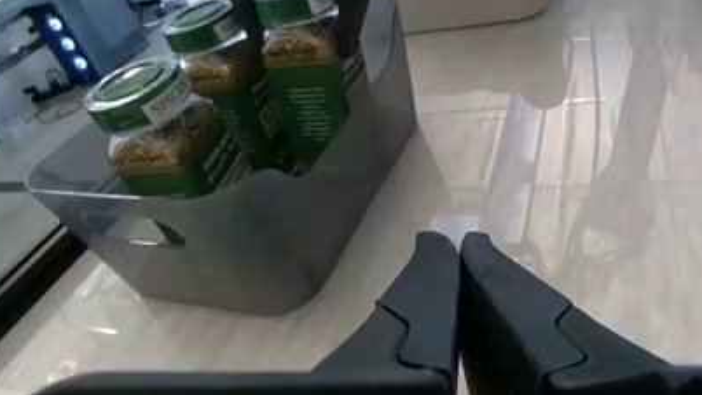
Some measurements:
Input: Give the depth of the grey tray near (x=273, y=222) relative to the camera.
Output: 27.2 centimetres
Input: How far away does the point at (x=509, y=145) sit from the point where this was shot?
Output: 39.0 centimetres
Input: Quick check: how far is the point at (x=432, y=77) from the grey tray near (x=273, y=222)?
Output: 27.5 centimetres
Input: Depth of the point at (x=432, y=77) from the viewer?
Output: 49.6 centimetres
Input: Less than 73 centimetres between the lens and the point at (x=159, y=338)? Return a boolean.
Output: true
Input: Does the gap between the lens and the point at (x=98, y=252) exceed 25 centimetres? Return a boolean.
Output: true
